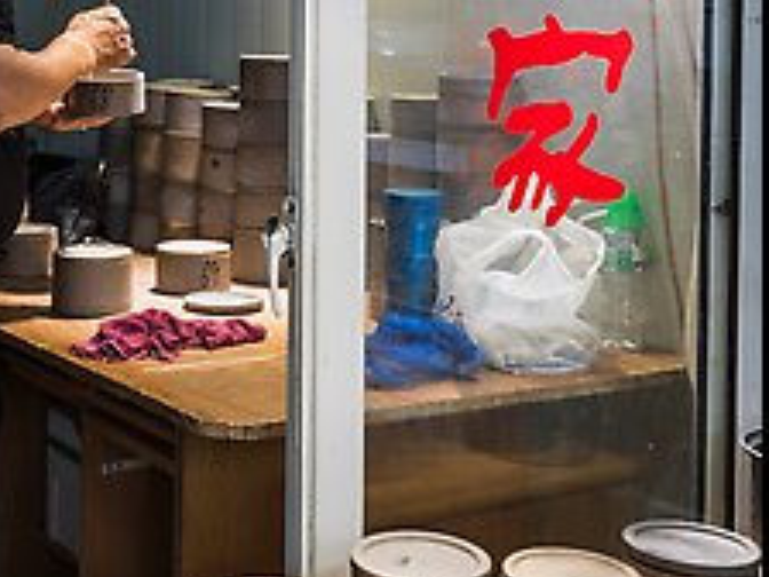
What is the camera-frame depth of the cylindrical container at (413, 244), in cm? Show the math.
Opposite edges: (413, 187), (413, 315)
Physical span across the line of sight ≈ 16.2 cm
Span in pixels = 315 - 187 = 128 px
Focal length ≈ 1550 px
Distance = focal length · physical span / span in pixels = 1550 · 16.2 / 128 = 196.2 cm
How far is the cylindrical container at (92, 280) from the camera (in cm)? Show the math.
Opposite edges: (51, 280), (134, 280)
Physical span across the line of sight ≈ 14.9 cm
Span in pixels = 134 - 51 = 83 px
Distance = focal length · physical span / span in pixels = 1550 · 14.9 / 83 = 278.3 cm
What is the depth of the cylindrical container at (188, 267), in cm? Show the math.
Opposite edges: (154, 267), (231, 267)
Physical span across the line of sight ≈ 14.6 cm
Span in pixels = 231 - 154 = 77 px
Distance = focal length · physical span / span in pixels = 1550 · 14.6 / 77 = 293.9 cm
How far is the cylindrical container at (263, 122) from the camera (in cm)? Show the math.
Opposite edges: (238, 125), (288, 125)
Physical span across the line of sight ≈ 9.5 cm
Span in pixels = 288 - 238 = 50 px
Distance = focal length · physical span / span in pixels = 1550 · 9.5 / 50 = 294.5 cm
